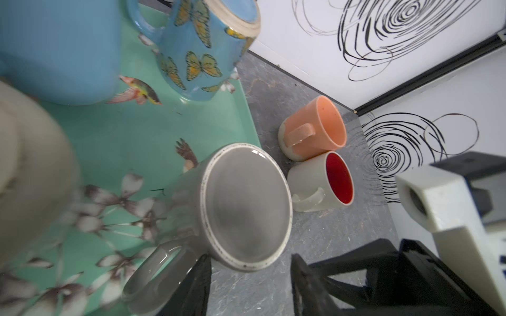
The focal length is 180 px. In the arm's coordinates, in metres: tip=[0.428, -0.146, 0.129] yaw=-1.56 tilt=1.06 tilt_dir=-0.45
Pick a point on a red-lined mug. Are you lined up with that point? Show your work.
Red-lined mug: pixel (325, 180)
Spot straight below the gripper: (244, 262)
Gap right in the image ≈ 0.169 m
Gap up in the image ≈ 0.087 m
Image right, in the arm's axes = (cos(yaw), sin(yaw)) = (cos(-1.56), sin(-1.56)) = (0.011, -1.000)
Image up, in the arm's axes = (-sin(yaw), cos(yaw)) = (1.000, 0.011)
Move = gap right × image right + gap up × image up = 0.169 × (0.011, -1.000) + 0.087 × (1.000, 0.011) = (0.089, -0.168) m
Target = tip + move = (0.428, -0.146) + (0.089, -0.168) = (0.517, -0.314) m
Distance to move = √(0.089² + (-0.168)²) = 0.190 m
Lined up (within 0.02 m)? 0.190 ≥ 0.02, so no
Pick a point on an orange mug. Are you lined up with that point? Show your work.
Orange mug: pixel (315, 128)
Spot straight below the gripper: (244, 262)
Gap right in the image ≈ 0.153 m
Gap up in the image ≈ 0.160 m
Image right, in the arm's axes = (cos(yaw), sin(yaw)) = (cos(-1.56), sin(-1.56)) = (0.011, -1.000)
Image up, in the arm's axes = (-sin(yaw), cos(yaw)) = (1.000, 0.011)
Move = gap right × image right + gap up × image up = 0.153 × (0.011, -1.000) + 0.160 × (1.000, 0.011) = (0.162, -0.151) m
Target = tip + move = (0.428, -0.146) + (0.162, -0.151) = (0.590, -0.297) m
Distance to move = √(0.162² + (-0.151)²) = 0.221 m
Lined up (within 0.02 m)? 0.221 ≥ 0.02, so no
